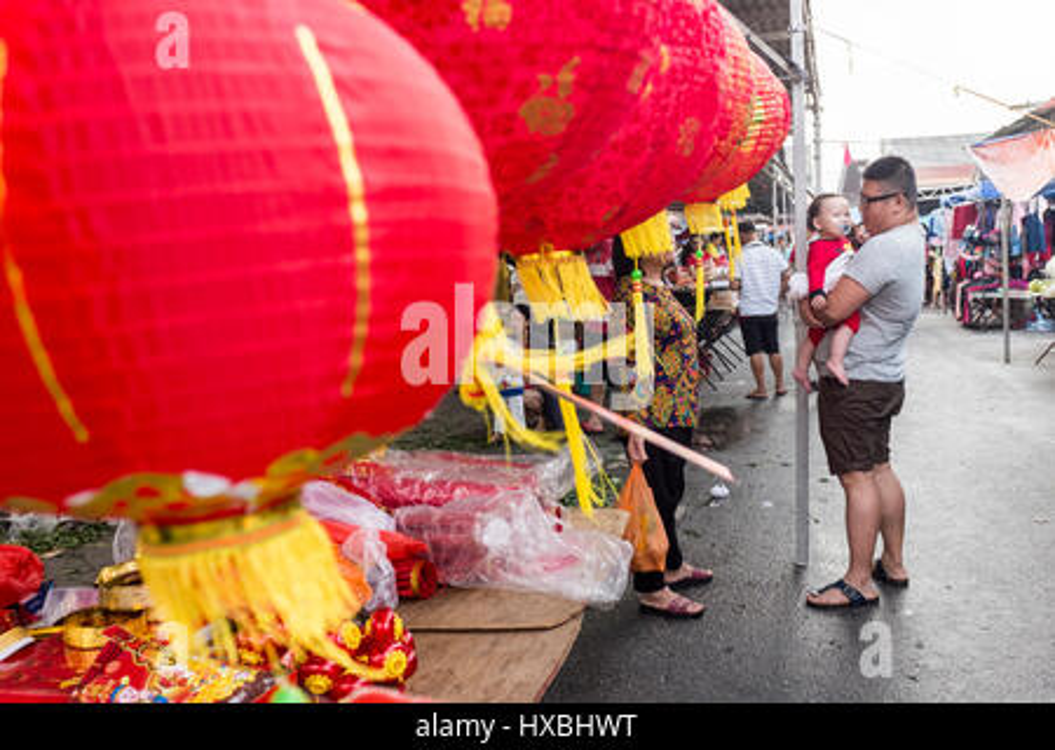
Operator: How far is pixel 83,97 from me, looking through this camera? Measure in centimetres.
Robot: About 103.9 centimetres.
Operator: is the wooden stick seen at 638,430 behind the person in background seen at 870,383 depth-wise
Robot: no
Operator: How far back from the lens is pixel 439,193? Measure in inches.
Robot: Its depth is about 44.6 inches.
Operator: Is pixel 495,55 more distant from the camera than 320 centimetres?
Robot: no
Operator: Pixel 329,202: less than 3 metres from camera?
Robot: yes
